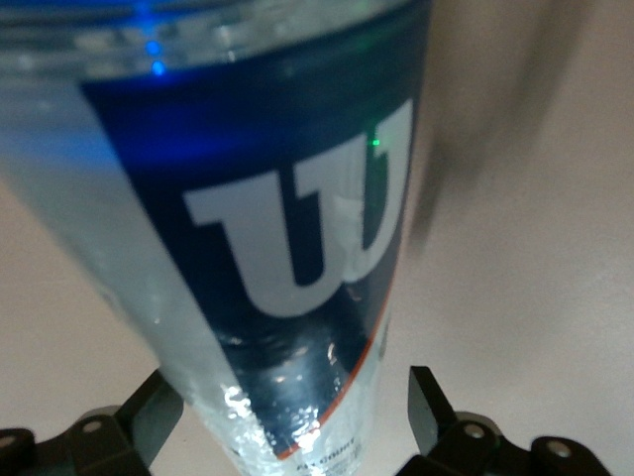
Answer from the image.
estimated depth of point (393, 97): 11 cm
estimated depth of point (475, 77): 11 cm
estimated depth of point (540, 361): 25 cm
estimated depth of point (614, 114): 12 cm
estimated depth of point (105, 239): 12 cm
